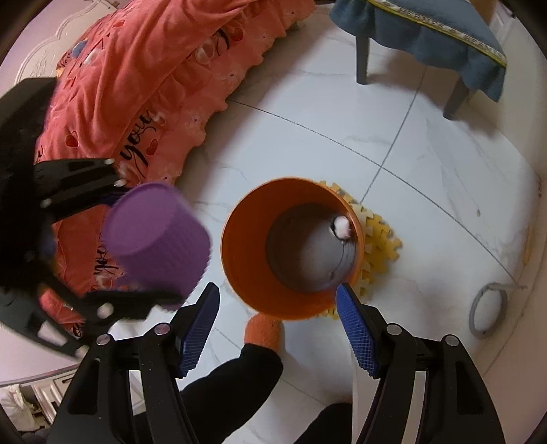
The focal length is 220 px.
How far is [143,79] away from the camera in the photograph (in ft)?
1.266

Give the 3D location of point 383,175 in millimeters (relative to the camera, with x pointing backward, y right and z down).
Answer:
(-590, 338, -146)

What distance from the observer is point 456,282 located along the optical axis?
479 mm

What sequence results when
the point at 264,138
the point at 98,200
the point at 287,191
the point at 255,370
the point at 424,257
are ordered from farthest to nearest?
the point at 264,138 → the point at 424,257 → the point at 255,370 → the point at 287,191 → the point at 98,200

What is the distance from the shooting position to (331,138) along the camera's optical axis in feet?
2.138

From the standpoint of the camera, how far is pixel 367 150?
61.3cm

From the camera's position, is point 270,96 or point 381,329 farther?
point 270,96

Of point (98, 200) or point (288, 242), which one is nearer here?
point (98, 200)

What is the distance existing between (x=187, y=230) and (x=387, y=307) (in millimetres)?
634

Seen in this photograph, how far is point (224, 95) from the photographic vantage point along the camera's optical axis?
69.3 centimetres

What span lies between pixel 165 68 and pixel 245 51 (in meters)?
0.331

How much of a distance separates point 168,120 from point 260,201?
443mm

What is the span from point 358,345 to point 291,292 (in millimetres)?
425

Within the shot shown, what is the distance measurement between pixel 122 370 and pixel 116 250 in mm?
62

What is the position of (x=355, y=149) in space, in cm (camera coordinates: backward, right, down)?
(-62.4, 26.0, -23.4)

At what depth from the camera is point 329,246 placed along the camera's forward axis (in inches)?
20.69

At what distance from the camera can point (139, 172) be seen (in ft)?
1.885

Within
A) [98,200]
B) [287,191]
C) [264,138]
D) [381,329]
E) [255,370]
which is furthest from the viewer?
[264,138]

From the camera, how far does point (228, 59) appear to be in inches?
22.54

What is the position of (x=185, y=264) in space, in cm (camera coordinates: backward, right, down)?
(-10.9, -4.8, 2.3)

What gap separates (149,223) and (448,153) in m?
0.818

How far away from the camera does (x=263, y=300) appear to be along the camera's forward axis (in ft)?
1.171

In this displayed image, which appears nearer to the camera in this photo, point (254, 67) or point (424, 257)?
point (424, 257)
